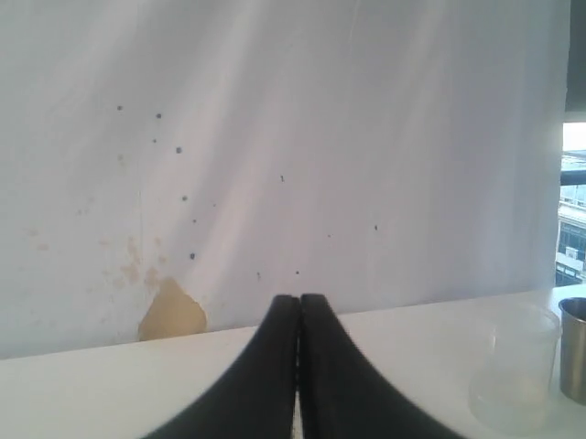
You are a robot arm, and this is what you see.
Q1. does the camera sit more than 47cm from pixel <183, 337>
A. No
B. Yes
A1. B

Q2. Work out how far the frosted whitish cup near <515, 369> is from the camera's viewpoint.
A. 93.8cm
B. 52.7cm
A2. B

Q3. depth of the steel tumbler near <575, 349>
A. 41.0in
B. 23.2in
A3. B

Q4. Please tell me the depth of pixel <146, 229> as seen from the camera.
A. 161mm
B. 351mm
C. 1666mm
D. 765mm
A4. D

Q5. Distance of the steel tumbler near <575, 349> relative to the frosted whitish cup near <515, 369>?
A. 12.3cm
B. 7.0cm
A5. A

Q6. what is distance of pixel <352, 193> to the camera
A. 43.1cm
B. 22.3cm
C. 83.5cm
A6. C

